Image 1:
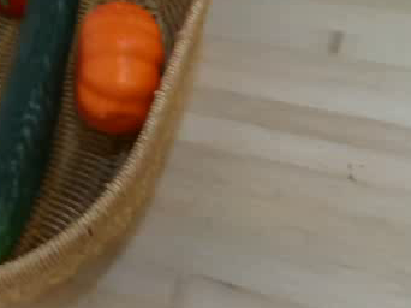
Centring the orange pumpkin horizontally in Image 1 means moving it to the right.
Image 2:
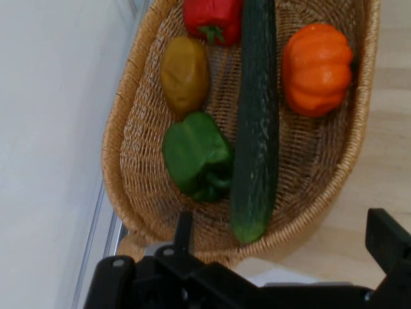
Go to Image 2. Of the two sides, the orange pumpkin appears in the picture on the right.
